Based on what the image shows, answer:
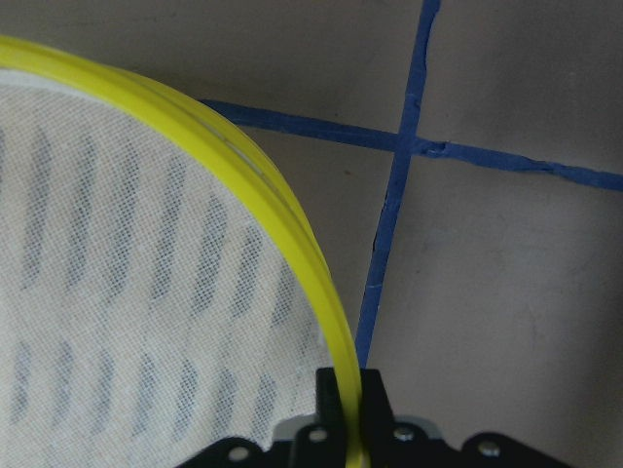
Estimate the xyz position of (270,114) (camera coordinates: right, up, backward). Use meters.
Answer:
(-0.023, 0.063, -0.239)

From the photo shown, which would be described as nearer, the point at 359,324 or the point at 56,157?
the point at 56,157

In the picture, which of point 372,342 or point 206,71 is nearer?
point 206,71

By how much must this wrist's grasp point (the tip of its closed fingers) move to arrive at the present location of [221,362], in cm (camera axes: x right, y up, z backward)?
(-4.5, 1.1, -0.4)

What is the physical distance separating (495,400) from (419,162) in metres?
0.167

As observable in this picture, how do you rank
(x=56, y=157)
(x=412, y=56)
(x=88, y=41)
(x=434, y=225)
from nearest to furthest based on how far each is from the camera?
(x=56, y=157) < (x=88, y=41) < (x=412, y=56) < (x=434, y=225)

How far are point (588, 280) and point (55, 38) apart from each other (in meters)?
0.331

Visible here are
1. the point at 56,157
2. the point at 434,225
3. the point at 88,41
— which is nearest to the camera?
the point at 56,157

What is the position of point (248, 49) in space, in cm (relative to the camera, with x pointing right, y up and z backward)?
(-3.3, 9.4, -23.0)

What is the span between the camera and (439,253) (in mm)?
269

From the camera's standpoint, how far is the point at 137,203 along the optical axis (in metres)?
0.156

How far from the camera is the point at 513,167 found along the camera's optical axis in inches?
10.35

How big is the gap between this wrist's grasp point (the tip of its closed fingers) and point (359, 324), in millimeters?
114

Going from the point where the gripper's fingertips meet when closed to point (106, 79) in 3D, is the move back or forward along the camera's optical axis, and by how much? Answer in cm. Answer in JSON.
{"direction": "back", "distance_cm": 5.6}

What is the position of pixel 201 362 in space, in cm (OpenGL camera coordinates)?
(-4.1, -4.7, -16.5)

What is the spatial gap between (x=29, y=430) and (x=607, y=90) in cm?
33.1

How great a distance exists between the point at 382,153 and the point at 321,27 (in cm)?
7.2

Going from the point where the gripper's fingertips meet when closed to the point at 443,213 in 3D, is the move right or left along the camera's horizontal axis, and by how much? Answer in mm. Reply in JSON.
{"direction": "right", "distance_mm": 64}

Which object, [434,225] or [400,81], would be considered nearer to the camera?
[400,81]

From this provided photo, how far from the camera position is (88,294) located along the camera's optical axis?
0.163 meters

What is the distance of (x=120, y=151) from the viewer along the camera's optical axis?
14.9 centimetres

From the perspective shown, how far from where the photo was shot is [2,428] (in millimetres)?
168

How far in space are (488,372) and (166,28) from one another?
10.80 inches

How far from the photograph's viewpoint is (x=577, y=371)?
0.301 m

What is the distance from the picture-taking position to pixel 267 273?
15.7cm

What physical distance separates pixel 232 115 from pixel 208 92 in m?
0.016

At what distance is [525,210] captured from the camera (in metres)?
0.270
